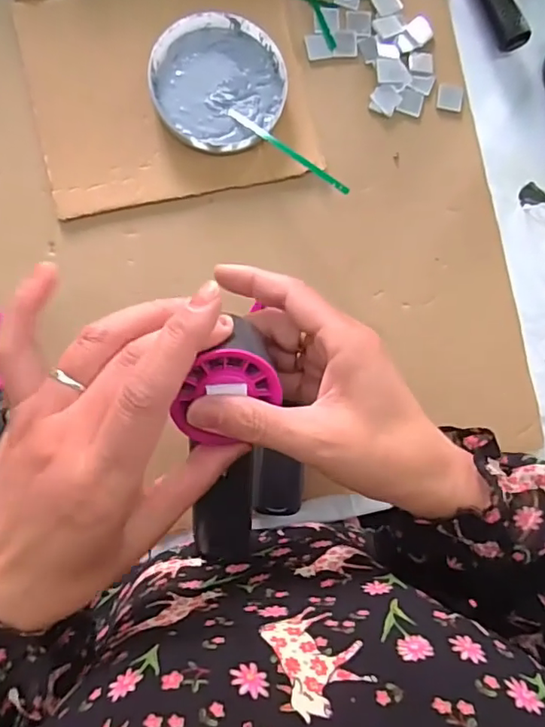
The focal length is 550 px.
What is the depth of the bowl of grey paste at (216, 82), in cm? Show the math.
Opposite edges: (217, 11), (217, 154)
Real size ≈ 10.8 cm
Apparent size = 154 - 11 = 143 px
Distance = focal length * real size / apparent size = 550 * 10.8 / 143 = 41.5 cm
